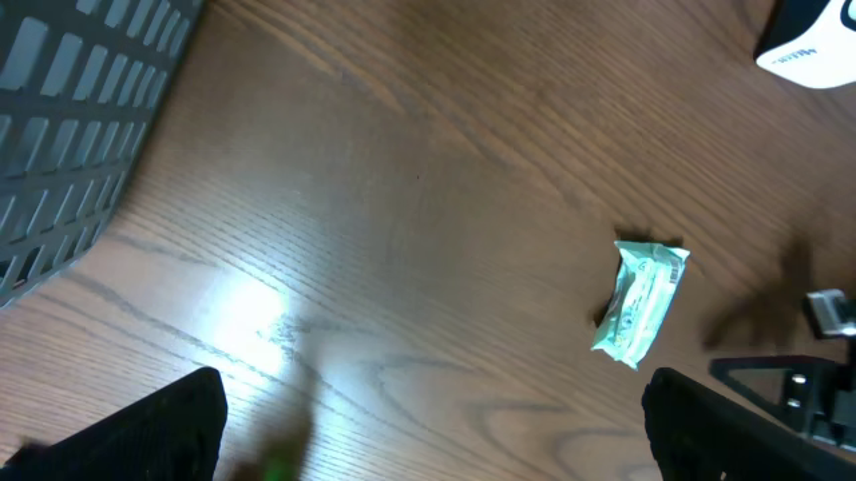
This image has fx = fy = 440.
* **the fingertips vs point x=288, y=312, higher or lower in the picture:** Lower.
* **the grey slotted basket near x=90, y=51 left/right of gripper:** Left.
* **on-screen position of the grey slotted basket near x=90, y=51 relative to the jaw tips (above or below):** Above.
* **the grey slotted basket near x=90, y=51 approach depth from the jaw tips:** 5.4 inches.
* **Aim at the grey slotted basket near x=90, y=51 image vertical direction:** Up.
